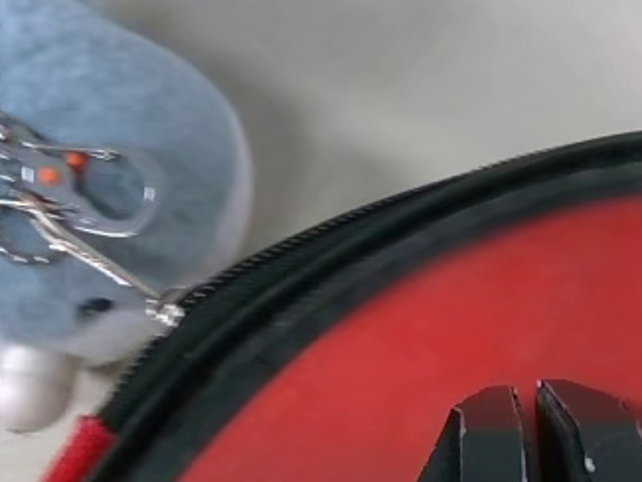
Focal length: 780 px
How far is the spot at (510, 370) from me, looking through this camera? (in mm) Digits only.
110
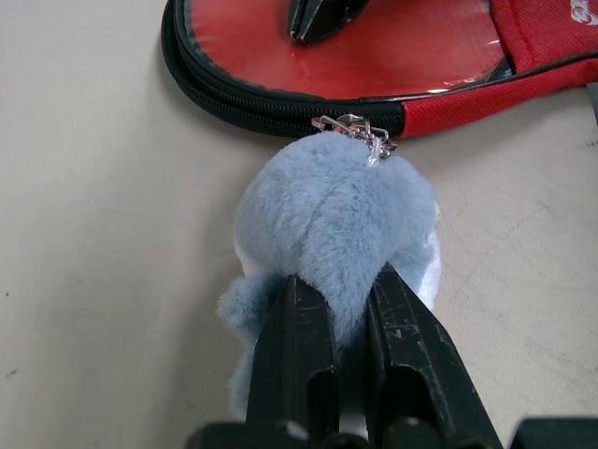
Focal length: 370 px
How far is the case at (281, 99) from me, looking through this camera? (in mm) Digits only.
152
